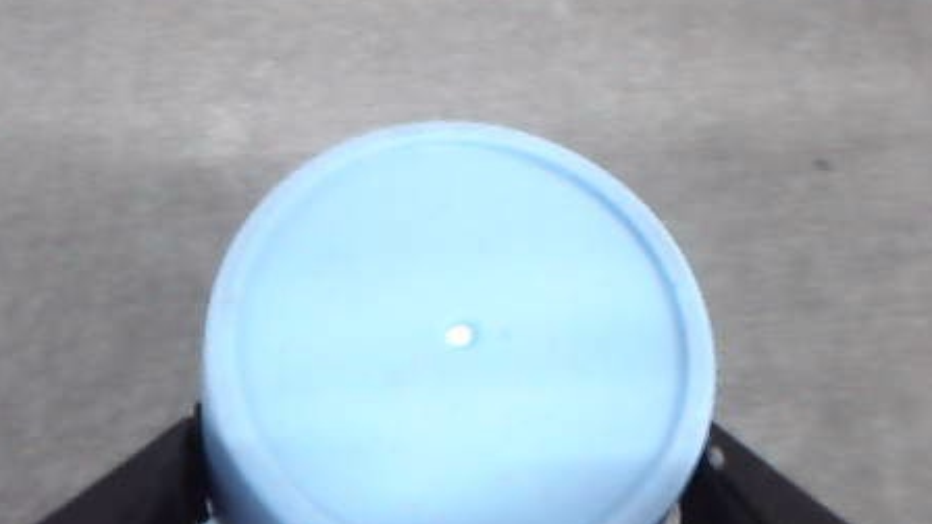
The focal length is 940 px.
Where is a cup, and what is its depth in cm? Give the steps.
Location: (460, 335)
Opposite edges: (204, 421), (708, 421)
Span in pixels = 708 - 204 = 504 px
Real span ~ 5.4 cm
Distance from the camera = focal length * real span / span in pixels = 940 * 5.4 / 504 = 10.1 cm
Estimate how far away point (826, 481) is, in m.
0.217
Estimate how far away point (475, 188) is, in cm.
11.3
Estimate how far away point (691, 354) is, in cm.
10.6
